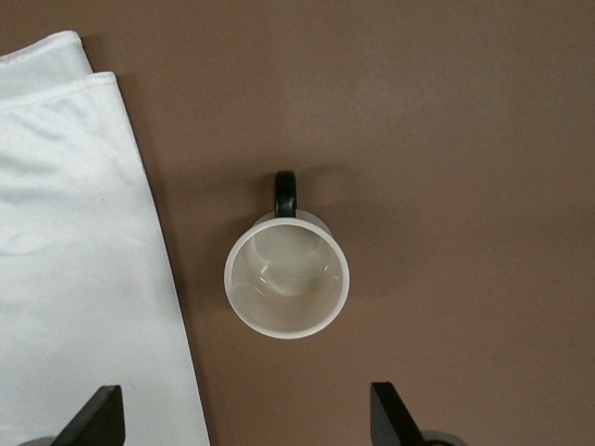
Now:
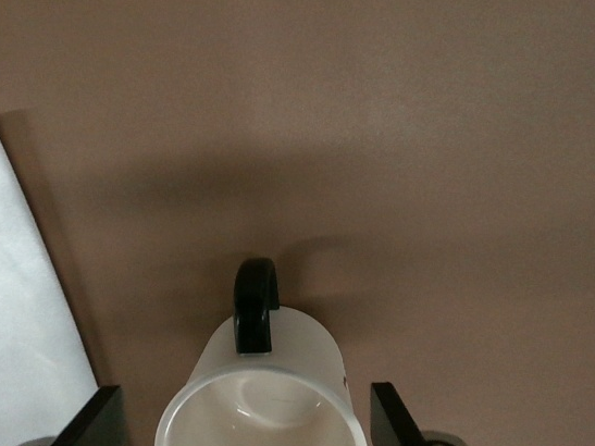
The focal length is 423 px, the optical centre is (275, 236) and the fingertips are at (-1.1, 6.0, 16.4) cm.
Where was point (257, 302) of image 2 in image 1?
[288, 191]
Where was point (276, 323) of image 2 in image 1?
[297, 213]
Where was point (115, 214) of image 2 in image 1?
[190, 144]
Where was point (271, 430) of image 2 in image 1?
[286, 296]
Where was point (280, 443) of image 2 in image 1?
[292, 301]
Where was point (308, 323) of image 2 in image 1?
[315, 218]
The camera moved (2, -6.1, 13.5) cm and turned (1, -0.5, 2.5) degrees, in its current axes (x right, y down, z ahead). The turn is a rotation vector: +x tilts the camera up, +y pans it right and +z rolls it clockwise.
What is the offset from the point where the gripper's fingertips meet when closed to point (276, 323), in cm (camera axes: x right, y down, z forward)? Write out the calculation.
In image 1: (297, 213)
Lens distortion: small
With the camera's turn undone = (297, 213) rotated by (-1, 0.5, -2.5) degrees = (300, 219)
Shift in y = 219 - 323 = -104 px
Pixels from centre = 219 - 236 = -17 px
Depth = (focal length * move down - pixels from centre * move ahead) / shift = (423 * (-6.1) - (-17) * 13.5) / (-104) = (-2580.3 - (-229.5)) / (-104) = -2350.8 / (-104) = 22.6 cm
Right of the camera = (x - centre x) * depth / focal length = (276 - 275) * 22.6 / 423 = 0.1 cm
Down from the camera = (y - centre y) * depth / focal length = (323 - 236) * 22.6 / 423 = 4.6 cm
Offset = (right, down, depth) - fingertips = (0.1, 4.6, 22.6) - (-1.1, 6.0, 16.4) = (1.2, -1.4, 6.2) cm
Would closing now pinch that exact spot? no
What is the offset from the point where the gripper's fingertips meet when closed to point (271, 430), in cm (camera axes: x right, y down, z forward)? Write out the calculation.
In image 1: (286, 296)
Lens distortion: small
With the camera's turn undone = (286, 296) rotated by (-1, 0.5, -2.5) degrees = (293, 303)
Shift in y = 303 - 430 = -127 px
Pixels from centre = 303 - 236 = 67 px
Depth = (focal length * move down - pixels from centre * move ahead) / shift = (423 * (-6.1) - 67 * 13.5) / (-127) = (-2580.3 - 904.5) / (-127) = -3484.8 / (-127) = 27.4 cm
Right of the camera = (x - centre x) * depth / focal length = (271 - 275) * 27.4 / 423 = -0.3 cm
Down from the camera = (y - centre y) * depth / focal length = (430 - 236) * 27.4 / 423 = 12.6 cm
Offset = (right, down, depth) - fingertips = (-0.3, 12.6, 27.4) - (-1.1, 6.0, 16.4) = (0.8, 6.6, 11.0) cm
Would closing now pinch that exact spot? no
